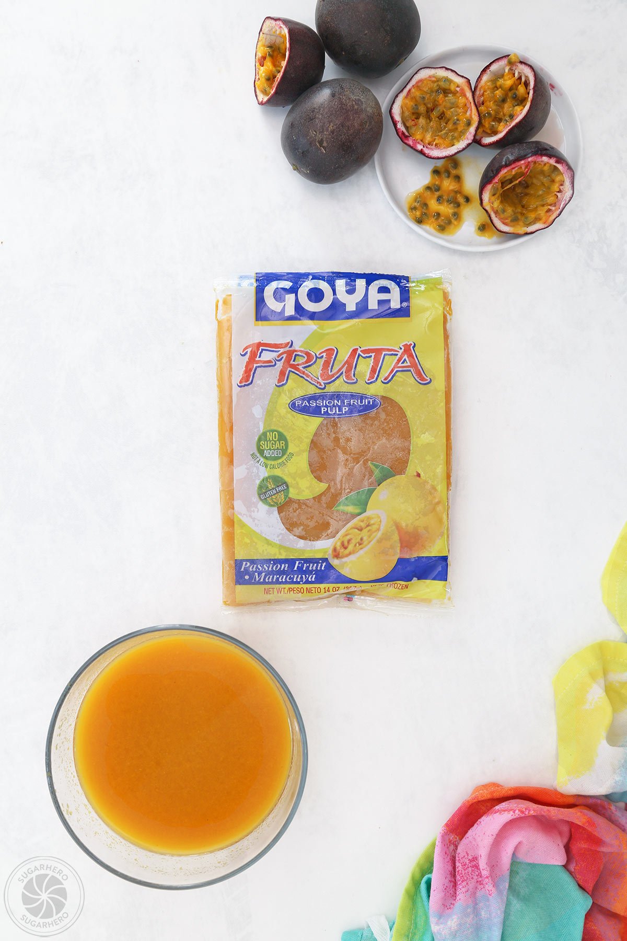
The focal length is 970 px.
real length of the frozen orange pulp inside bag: 20.6 cm
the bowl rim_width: 15.6 cm
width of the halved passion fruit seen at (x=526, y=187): 6.1 cm
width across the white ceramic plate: 13.3 cm
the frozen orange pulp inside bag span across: 14.7 cm
